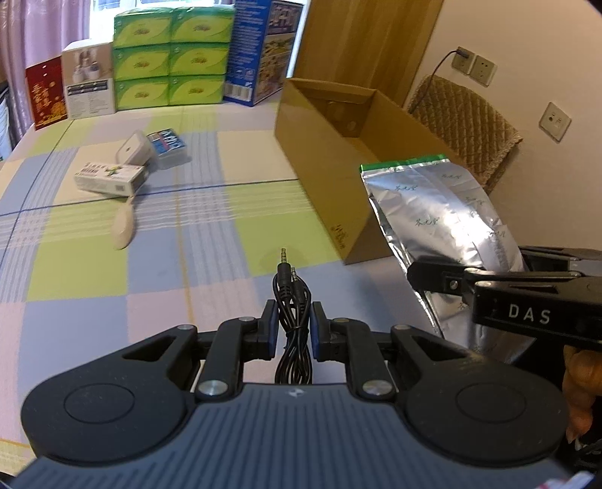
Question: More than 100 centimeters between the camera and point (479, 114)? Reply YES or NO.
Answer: NO

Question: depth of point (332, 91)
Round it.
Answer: around 0.50 meters

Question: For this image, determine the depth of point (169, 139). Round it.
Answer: around 0.42 meters

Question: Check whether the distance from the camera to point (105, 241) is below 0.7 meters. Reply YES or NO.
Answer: YES

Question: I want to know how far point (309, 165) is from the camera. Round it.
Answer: around 0.41 meters

